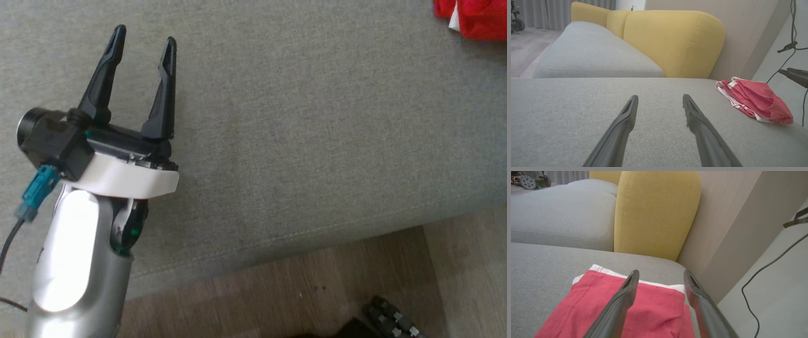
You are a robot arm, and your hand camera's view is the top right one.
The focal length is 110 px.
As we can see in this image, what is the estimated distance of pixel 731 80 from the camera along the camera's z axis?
371 millimetres

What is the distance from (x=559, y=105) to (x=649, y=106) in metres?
0.15

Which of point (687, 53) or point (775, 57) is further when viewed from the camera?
point (775, 57)

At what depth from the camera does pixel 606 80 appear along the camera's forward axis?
0.976ft

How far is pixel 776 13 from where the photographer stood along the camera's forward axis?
0.52m

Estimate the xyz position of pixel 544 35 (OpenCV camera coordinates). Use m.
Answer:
(-2.067, -0.964, 1.929)

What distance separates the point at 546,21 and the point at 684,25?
3.35 metres

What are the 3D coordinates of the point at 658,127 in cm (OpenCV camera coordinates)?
(-0.2, 6.4, 18.6)

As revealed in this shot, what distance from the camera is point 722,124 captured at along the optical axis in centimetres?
23.6

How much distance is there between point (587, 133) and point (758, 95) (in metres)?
0.39

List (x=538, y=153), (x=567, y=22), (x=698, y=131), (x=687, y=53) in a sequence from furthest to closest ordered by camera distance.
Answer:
(x=567, y=22) → (x=687, y=53) → (x=538, y=153) → (x=698, y=131)

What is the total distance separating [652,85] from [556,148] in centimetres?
23.8

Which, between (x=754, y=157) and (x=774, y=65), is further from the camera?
(x=774, y=65)

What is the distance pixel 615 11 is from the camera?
175.8 cm

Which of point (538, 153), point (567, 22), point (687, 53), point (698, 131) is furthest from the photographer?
point (567, 22)

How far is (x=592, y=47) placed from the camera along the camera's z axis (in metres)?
0.57

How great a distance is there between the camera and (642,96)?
25.7 centimetres

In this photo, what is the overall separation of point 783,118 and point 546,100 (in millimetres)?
528

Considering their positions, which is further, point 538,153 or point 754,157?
point 754,157

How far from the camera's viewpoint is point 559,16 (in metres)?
2.43

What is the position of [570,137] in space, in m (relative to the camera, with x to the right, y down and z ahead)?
(-0.111, 0.061, 0.138)

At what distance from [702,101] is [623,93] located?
199 mm

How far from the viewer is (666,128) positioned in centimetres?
18.9
